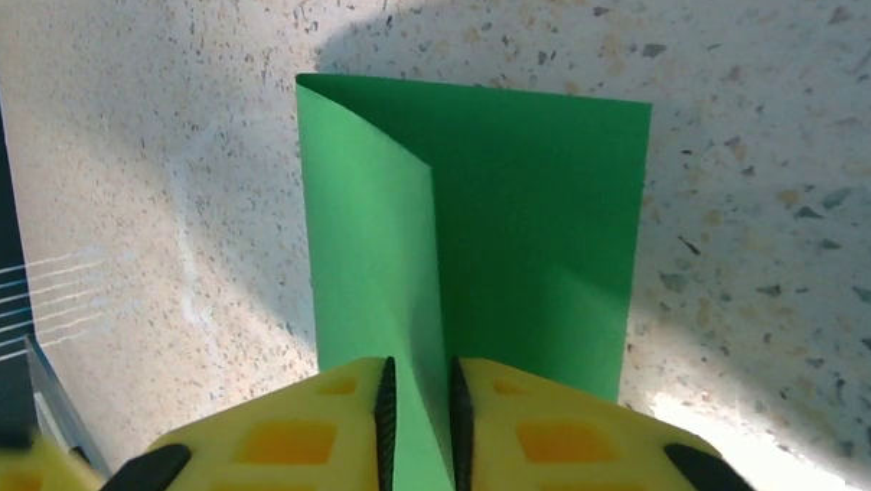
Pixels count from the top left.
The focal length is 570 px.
To bring the jaws onto the paper located at (528, 226) vertically in the wrist view, the gripper should travel 1.4cm up.
The forward offset of the paper located at (528, 226) from the gripper's fingertips along the approach axis is 2.6cm.
The side of the gripper that the paper located at (528, 226) is on is the right.
